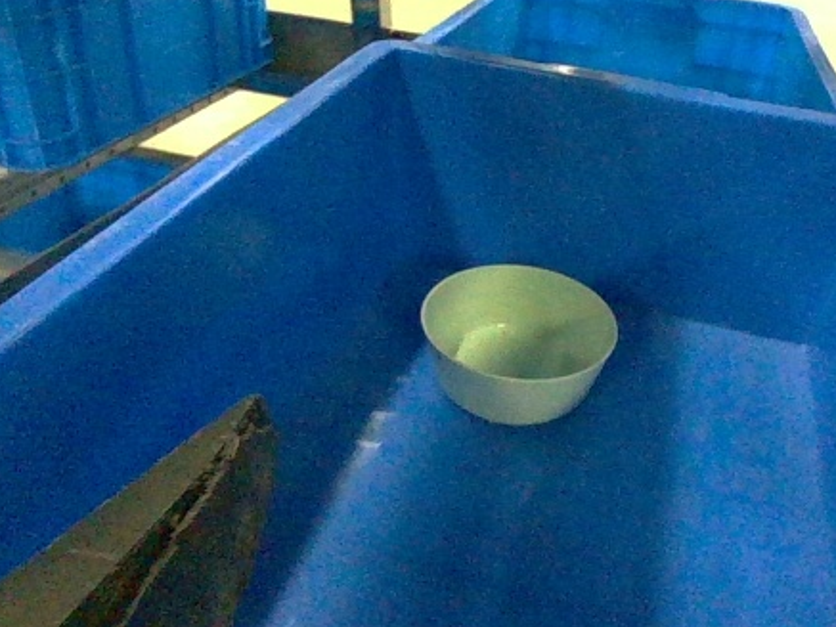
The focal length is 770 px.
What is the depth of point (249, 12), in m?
0.932
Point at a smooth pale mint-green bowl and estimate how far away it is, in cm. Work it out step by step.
Pixel: (521, 335)
Edge pixels: (431, 344), (615, 344)
Apparent span = 615 - 431 = 184 px
Actual span: about 11.6 cm
Distance = focal length * actual span / apparent span = 770 * 11.6 / 184 = 48.5 cm
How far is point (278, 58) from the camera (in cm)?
99.9
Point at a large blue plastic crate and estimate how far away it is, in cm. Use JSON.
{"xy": [41, 56], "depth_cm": 63.4}
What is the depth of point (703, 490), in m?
0.435
